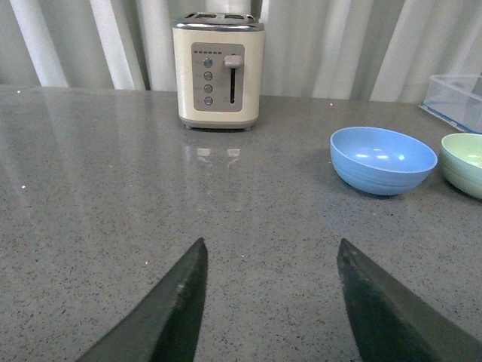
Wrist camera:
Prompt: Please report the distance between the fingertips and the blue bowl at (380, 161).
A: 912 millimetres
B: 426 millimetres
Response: B

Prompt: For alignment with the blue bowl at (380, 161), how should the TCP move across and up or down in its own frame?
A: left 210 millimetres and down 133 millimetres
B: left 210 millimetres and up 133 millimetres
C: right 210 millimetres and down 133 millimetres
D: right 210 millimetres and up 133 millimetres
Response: C

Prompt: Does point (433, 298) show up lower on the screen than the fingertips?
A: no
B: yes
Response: B

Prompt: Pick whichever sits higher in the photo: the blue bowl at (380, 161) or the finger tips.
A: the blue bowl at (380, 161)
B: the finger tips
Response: A

